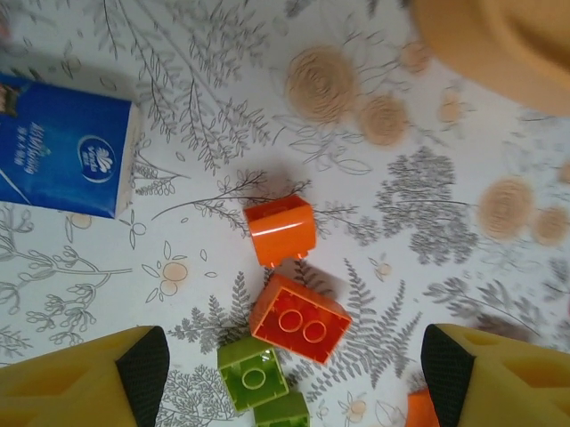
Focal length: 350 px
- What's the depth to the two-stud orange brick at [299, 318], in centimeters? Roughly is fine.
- Roughly 19 cm from the viewpoint.
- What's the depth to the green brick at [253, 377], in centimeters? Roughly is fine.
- Roughly 19 cm from the viewpoint.
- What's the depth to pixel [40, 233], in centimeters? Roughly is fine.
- Roughly 17 cm from the viewpoint.
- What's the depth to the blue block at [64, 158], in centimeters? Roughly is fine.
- Roughly 14 cm from the viewpoint.
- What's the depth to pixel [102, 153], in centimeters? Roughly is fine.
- Roughly 15 cm from the viewpoint.
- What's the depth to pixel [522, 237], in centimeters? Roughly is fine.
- Roughly 23 cm from the viewpoint.
